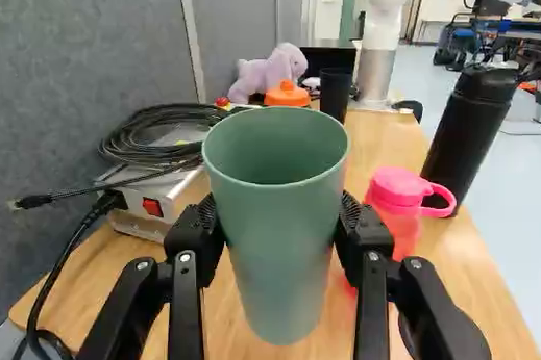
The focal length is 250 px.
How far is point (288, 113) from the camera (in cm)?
14.9
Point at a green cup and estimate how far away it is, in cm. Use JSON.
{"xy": [280, 235], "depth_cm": 10.9}
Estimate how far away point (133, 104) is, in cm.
49.5
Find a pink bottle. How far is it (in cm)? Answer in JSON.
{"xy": [395, 195], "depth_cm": 22.7}
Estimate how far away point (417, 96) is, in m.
3.18
